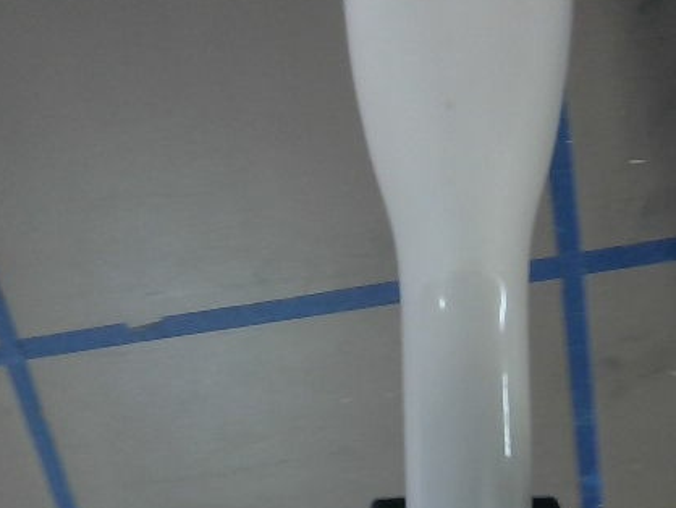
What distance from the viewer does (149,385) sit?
0.340 m

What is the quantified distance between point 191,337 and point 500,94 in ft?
0.755

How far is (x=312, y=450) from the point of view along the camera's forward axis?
0.341 metres

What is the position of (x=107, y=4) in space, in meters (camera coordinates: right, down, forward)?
(-0.085, -0.093, 0.291)

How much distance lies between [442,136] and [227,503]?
27.3 centimetres

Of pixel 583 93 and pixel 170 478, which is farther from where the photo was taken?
pixel 170 478

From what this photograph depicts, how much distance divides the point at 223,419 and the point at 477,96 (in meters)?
0.248

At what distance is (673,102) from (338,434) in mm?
197

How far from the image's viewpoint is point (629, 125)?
281mm

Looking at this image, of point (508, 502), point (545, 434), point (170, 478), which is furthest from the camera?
point (170, 478)

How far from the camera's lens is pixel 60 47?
0.979 feet

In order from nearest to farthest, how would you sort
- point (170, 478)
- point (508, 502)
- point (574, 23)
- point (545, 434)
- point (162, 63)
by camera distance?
1. point (508, 502)
2. point (574, 23)
3. point (162, 63)
4. point (545, 434)
5. point (170, 478)

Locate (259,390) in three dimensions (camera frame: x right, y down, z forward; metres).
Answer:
(-0.034, 0.060, 0.334)

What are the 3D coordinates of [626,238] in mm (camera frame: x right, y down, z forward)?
(116, -6, 294)

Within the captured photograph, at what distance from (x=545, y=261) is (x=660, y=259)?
46 millimetres

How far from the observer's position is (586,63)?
276mm

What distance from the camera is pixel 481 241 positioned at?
12.9cm

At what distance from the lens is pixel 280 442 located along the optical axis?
0.341m

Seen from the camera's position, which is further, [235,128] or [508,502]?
[235,128]

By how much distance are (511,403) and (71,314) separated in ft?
0.817

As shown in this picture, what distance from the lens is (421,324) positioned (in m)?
0.133

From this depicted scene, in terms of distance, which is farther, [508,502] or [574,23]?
[574,23]

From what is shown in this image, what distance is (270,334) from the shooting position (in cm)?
32.5
